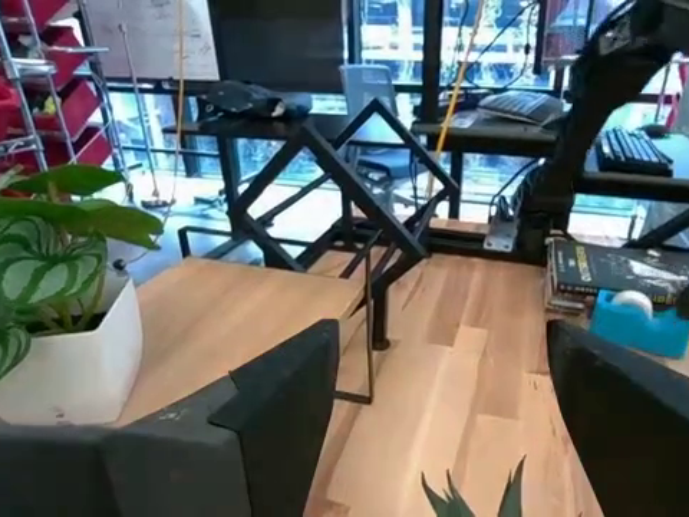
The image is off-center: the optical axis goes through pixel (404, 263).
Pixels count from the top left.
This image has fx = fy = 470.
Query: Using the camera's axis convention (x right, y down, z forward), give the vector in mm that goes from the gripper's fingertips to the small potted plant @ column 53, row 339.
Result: -224, 26, 170
